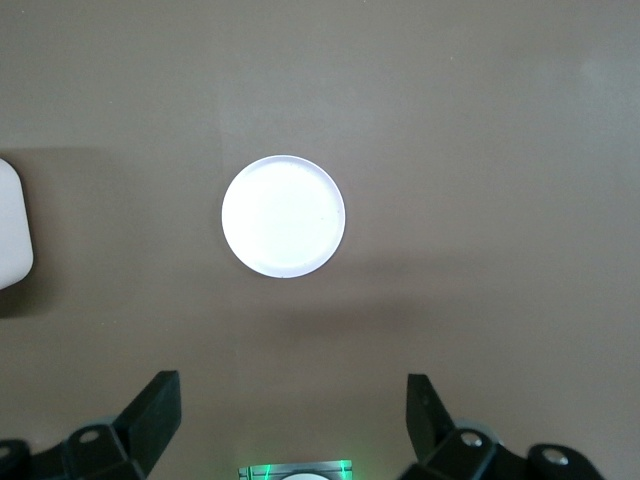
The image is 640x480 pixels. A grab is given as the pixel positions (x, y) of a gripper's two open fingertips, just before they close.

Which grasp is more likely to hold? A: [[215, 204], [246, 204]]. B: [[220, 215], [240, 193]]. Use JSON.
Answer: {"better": "A", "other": "slips"}

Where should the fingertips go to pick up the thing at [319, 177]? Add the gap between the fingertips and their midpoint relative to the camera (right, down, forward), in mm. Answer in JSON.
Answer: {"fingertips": [[316, 245], [334, 260]], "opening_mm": 37, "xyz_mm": [5, 18, 605]}

